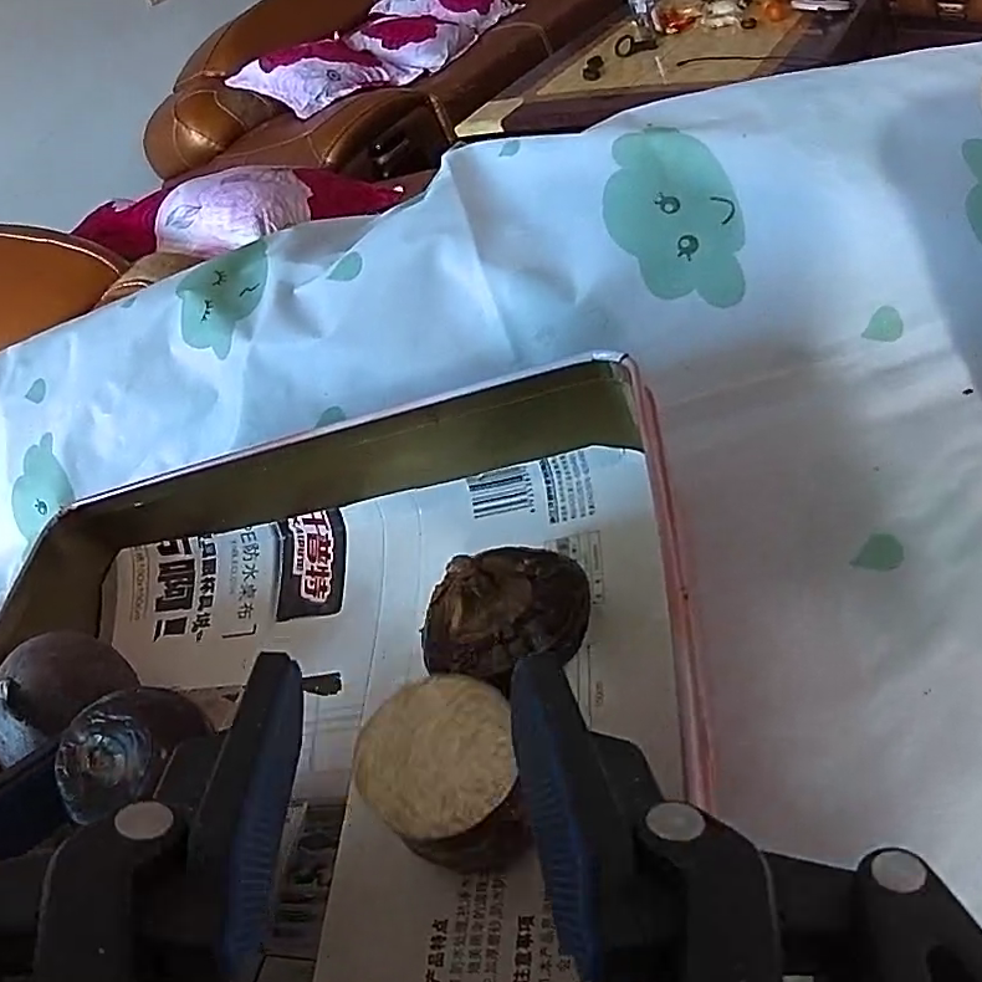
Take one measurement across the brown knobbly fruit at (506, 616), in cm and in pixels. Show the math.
True size ≈ 3.7 cm
Opposite edges: (431, 595), (583, 639)
Apparent size = √((583 - 431)² + (639 - 595)²) = 158 px
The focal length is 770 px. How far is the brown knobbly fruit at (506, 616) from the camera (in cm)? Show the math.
Distance from the camera = focal length × true size / apparent size = 770 × 3.7 / 158 = 18.0 cm
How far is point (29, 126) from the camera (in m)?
2.169
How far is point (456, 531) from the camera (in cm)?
22.1
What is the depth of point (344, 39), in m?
2.358
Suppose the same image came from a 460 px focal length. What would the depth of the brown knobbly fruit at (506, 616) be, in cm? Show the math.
Distance from the camera = focal length × true size / apparent size = 460 × 3.7 / 158 = 10.8 cm
